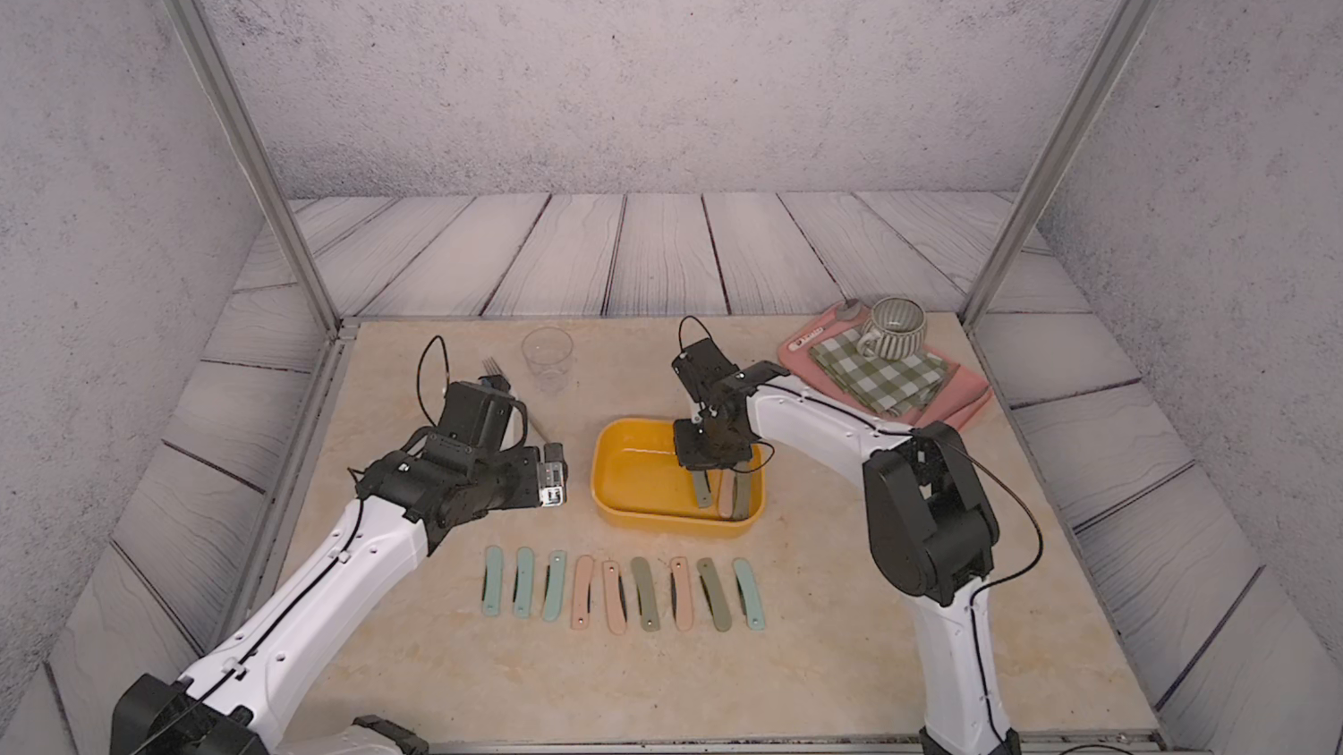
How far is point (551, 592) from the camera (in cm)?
90.4
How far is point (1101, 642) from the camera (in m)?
0.861
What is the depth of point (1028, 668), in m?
0.840
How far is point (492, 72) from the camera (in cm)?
93.4
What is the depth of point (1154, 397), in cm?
85.2
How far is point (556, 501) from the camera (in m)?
0.731
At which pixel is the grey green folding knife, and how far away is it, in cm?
(715, 595), 90.3 cm
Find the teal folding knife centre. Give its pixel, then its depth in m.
(749, 598), 0.892 m
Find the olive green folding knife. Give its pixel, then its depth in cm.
(648, 606), 89.0 cm
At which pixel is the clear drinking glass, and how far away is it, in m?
(548, 365), 1.147 m
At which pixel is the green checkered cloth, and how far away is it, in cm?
(893, 387), 112.0 cm
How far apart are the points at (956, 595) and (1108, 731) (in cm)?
44.7
